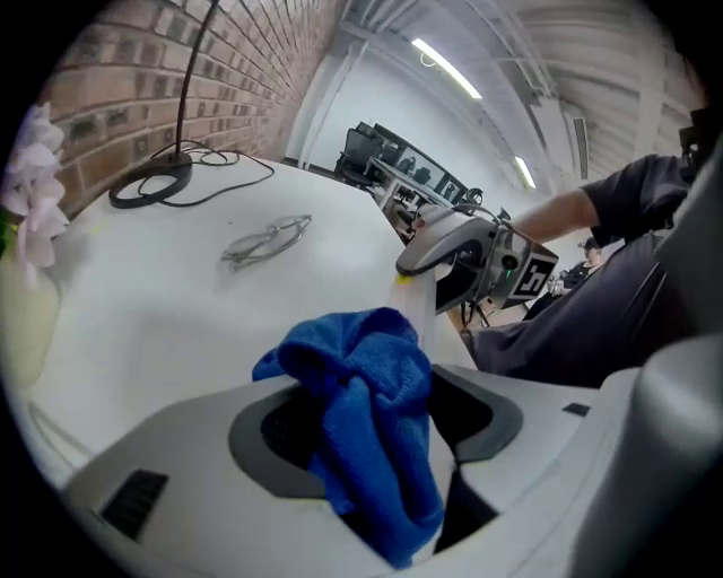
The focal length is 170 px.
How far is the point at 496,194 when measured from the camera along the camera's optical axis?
388.2 cm

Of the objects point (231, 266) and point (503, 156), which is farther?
point (503, 156)

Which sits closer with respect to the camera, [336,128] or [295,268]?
[295,268]

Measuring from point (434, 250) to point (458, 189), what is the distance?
15.762 ft

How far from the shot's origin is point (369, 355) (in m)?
0.089

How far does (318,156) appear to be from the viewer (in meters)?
2.687

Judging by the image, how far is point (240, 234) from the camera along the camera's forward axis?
0.172m

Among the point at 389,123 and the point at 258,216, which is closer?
the point at 258,216

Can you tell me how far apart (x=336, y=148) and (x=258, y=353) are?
3666 millimetres

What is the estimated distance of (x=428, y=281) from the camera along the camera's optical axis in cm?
14.4

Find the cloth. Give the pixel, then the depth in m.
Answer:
[367,418], 0.072 m

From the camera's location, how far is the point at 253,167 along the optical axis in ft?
1.012

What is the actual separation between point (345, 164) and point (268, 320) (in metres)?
2.781

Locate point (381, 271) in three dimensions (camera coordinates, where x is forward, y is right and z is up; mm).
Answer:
(262, 8, 16)

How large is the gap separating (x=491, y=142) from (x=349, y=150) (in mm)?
3486

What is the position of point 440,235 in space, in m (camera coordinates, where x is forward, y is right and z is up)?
(0.137, 0.054, 0.039)

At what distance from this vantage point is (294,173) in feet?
1.265

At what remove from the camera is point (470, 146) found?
2.996 metres
